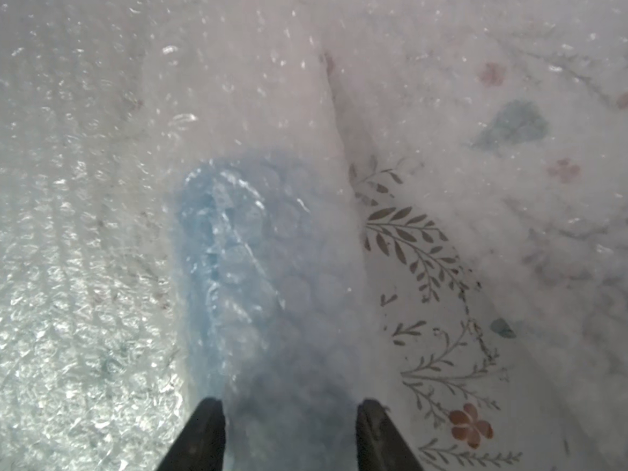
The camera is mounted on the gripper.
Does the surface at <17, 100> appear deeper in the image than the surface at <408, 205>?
yes
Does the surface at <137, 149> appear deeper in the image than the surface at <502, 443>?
yes
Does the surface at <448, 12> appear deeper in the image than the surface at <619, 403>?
yes
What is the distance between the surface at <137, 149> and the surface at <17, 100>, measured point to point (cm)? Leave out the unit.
9.3
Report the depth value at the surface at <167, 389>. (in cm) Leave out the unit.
16.2
